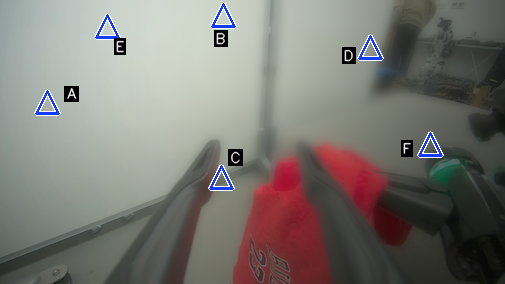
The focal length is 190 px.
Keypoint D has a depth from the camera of 46.0 in.
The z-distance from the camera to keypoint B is 22.3 in.
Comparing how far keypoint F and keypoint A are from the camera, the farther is keypoint F.
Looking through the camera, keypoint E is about 16.3 in away.
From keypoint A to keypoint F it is 36.7 in.
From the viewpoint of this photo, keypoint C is 36.0 in away.
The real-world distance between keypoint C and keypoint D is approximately 47.0 in.
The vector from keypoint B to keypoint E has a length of 12.2 in.
